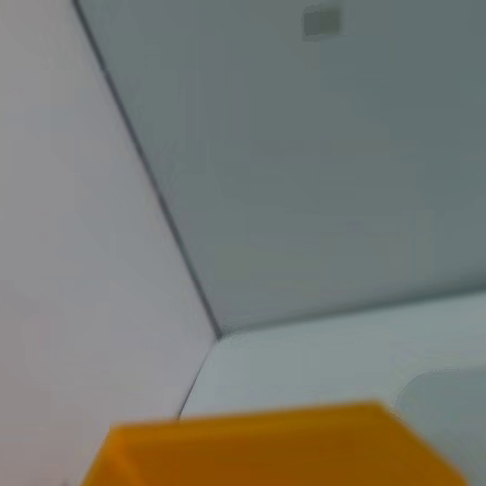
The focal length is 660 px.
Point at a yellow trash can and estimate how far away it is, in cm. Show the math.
Pixel: (267, 465)
Edges: (93, 463), (449, 463)
Span in pixels = 449 - 93 = 356 px
Actual span ≈ 21.9 cm
Depth = focal length × actual span / span in pixels = 660 × 21.9 / 356 = 40.6 cm
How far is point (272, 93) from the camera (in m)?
0.59
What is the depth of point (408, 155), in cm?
57.9
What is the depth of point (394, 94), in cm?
55.7
